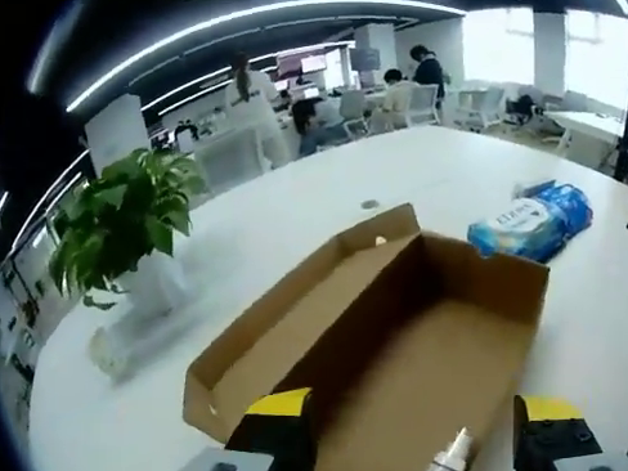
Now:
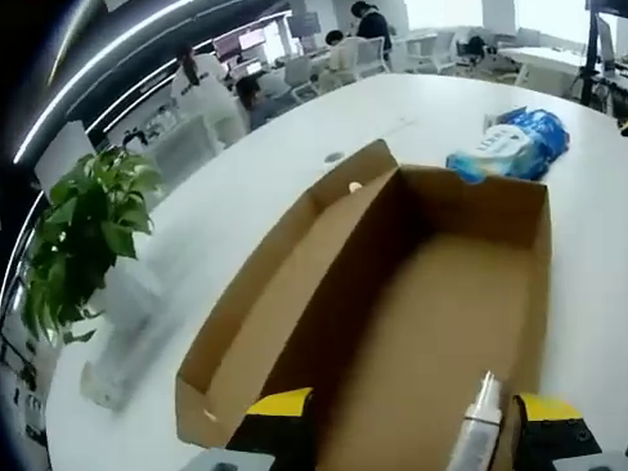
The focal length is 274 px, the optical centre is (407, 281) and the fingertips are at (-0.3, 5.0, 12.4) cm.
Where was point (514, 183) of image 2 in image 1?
[520, 262]
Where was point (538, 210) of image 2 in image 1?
[538, 289]
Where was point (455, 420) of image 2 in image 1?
[426, 461]
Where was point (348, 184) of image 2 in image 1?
[374, 237]
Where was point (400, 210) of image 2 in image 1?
[415, 272]
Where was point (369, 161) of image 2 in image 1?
[396, 222]
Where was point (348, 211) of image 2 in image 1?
[369, 263]
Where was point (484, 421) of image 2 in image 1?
[449, 468]
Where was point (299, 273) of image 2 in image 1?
[315, 309]
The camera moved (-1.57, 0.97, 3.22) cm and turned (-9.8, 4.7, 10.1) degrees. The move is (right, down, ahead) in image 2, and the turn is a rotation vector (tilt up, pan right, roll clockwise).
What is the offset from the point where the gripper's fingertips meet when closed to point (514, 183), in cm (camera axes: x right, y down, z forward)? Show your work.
Match in image 1: (520, 262)
Lens distortion: too large to triangulate
Depth ≈ 23.4 cm
Right of the camera ≈ 10.1 cm
Down from the camera ≈ -9.3 cm
From the fingertips = (right, down, depth) − fingertips = (10.1, -9.3, 23.4) − (-0.3, 5.0, 12.4) = (10.4, -14.3, 11.0) cm
Between the fingers? no
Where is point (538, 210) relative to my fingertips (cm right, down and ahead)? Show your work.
Match in image 1: (538, 289)
Lens distortion: too large to triangulate
Depth ≈ 24.4 cm
Right of the camera ≈ 13.0 cm
Down from the camera ≈ -7.1 cm
From the fingertips = (right, down, depth) − fingertips = (13.0, -7.1, 24.4) − (-0.3, 5.0, 12.4) = (13.3, -12.1, 12.0) cm
Between the fingers? no
